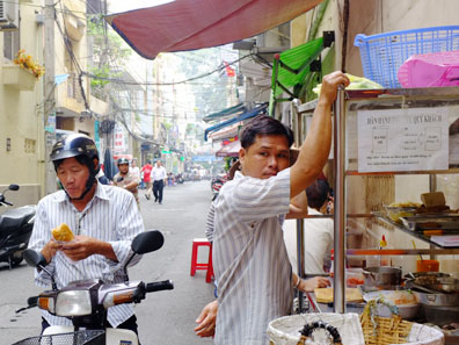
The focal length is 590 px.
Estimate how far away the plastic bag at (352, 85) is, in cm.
215.0
